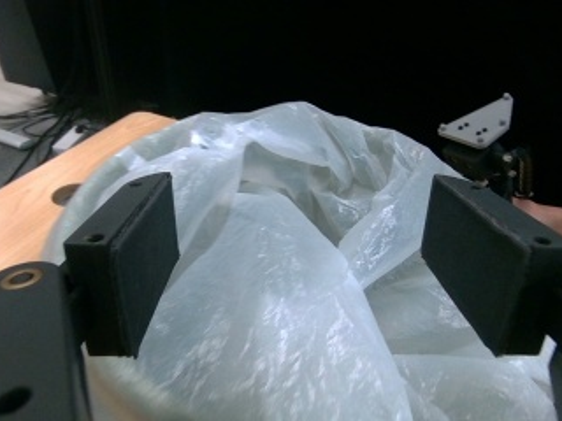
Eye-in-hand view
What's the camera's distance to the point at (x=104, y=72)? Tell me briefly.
About 147.2 cm.
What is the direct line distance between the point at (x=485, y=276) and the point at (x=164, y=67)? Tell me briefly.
Roughly 173.9 cm in a straight line.
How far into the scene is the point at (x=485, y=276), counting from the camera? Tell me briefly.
Roughly 8.8 cm from the viewpoint.
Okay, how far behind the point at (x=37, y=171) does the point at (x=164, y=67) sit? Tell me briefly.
The point at (x=164, y=67) is farther by 109.7 cm.
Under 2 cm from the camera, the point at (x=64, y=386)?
no
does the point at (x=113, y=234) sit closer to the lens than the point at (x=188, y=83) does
yes
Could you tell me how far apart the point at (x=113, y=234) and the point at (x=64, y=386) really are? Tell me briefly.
The distance is about 3.3 cm.
